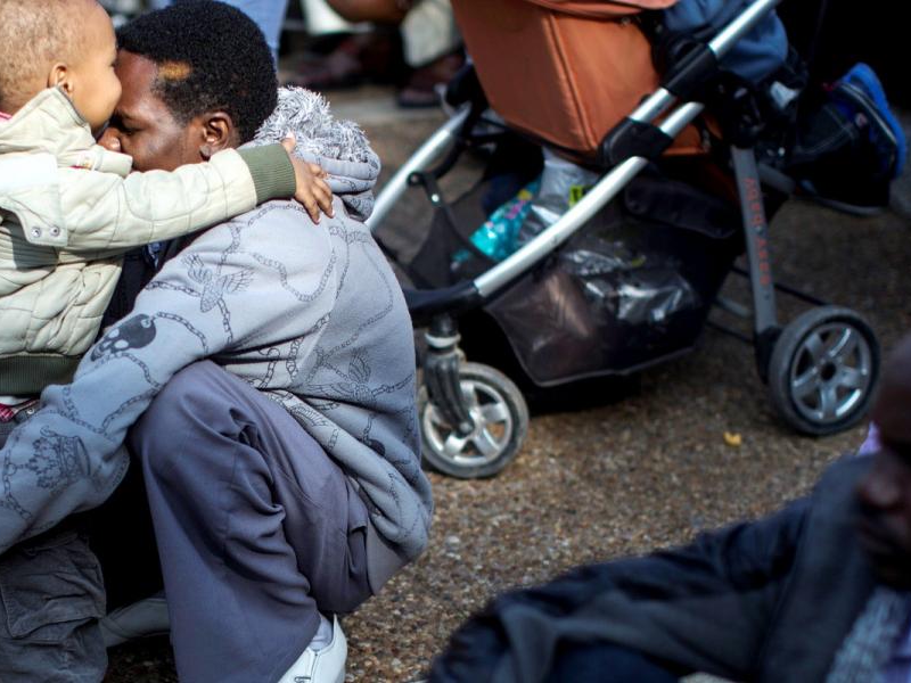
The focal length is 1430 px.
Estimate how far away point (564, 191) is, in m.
3.695
